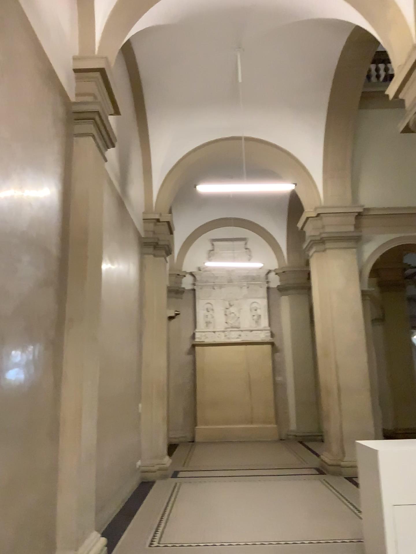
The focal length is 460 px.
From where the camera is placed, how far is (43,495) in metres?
3.43

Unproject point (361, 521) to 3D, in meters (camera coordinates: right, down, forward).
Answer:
(1.39, 2.24, 4.21)

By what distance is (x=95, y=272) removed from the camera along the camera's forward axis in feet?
14.1

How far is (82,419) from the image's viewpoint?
3965mm

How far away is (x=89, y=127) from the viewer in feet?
14.9

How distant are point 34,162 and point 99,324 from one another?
164 centimetres

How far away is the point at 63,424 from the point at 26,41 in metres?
2.95

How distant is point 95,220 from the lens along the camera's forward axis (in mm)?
4371

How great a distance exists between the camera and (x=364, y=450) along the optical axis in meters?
4.05

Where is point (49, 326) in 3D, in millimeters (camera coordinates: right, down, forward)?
(-1251, 404, 3645)

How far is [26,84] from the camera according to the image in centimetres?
331

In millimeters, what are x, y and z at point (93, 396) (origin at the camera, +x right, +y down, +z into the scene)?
(-1015, 1060, 4066)

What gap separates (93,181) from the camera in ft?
14.6

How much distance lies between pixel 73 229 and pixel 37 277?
2.93ft

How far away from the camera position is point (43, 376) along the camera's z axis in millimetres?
3486
